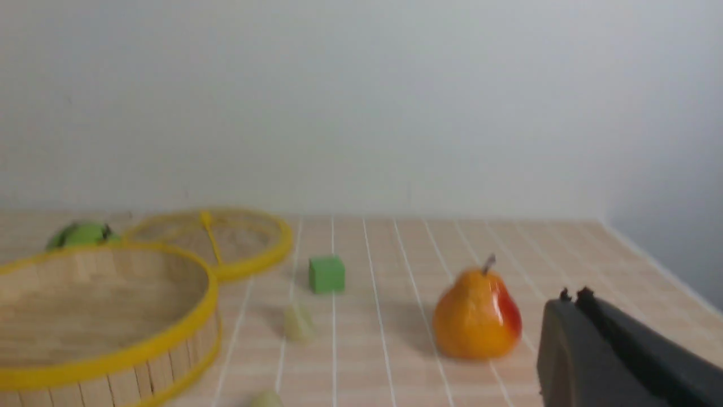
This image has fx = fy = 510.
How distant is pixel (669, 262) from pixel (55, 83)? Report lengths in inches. 38.2 inches
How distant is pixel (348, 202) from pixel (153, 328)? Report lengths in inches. 15.2 inches
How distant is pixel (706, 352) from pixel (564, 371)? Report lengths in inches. 20.5 inches
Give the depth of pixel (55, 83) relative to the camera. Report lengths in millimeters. 693 millimeters
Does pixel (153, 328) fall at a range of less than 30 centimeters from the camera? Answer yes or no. No
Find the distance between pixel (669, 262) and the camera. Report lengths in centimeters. 85.9 centimeters
